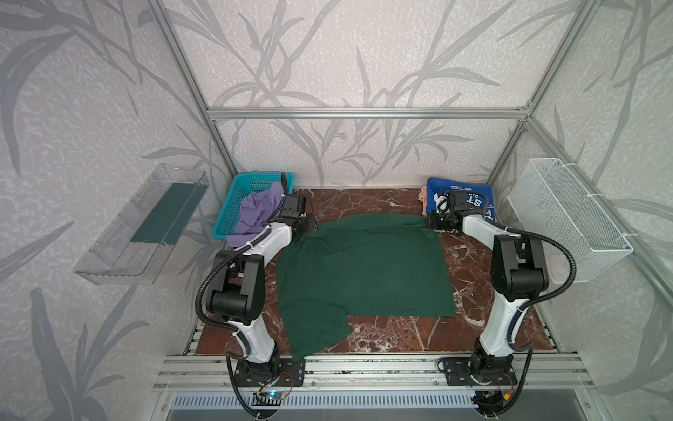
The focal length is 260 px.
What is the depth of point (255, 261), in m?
0.496
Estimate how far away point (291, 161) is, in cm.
117.0
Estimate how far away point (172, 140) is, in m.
0.824
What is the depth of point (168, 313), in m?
0.795
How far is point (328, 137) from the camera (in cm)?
108.3
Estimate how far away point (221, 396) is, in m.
0.716
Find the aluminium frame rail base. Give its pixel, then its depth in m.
(208, 373), 0.762 m
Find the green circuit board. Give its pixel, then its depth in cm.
(272, 397), 71.5 cm
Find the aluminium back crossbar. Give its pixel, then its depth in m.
(501, 113), 0.965 m
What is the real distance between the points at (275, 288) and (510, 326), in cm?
72.2
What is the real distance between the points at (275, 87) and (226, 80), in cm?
16.2
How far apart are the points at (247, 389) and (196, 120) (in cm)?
90.0
